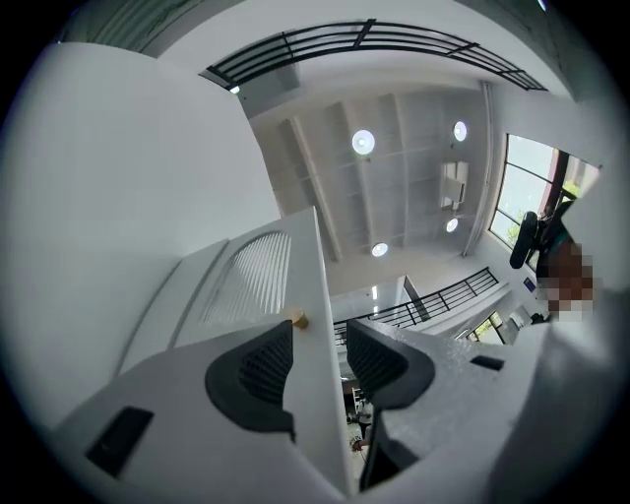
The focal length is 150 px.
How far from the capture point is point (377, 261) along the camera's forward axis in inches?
247.26

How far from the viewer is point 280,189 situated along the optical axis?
177.99 inches

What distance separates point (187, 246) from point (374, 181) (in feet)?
16.706

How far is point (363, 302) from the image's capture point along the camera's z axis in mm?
6352

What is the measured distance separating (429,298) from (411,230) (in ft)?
9.140

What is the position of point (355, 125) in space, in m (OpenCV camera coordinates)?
(1.059, -3.474, 3.402)

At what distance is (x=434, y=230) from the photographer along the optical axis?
550.4 centimetres

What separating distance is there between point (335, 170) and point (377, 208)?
6.612 feet

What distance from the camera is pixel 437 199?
4646 millimetres

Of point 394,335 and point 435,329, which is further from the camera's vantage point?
point 435,329

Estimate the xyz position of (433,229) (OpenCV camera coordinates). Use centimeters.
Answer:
(500.3, -82.9, 547.7)

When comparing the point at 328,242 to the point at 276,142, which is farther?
the point at 328,242

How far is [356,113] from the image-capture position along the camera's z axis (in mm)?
3189

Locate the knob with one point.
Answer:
[296, 317]

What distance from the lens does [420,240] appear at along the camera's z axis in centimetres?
586.5

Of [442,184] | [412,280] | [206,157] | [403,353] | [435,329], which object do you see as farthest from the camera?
[412,280]

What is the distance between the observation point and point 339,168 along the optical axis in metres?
4.202

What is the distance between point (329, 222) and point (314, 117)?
3406 mm
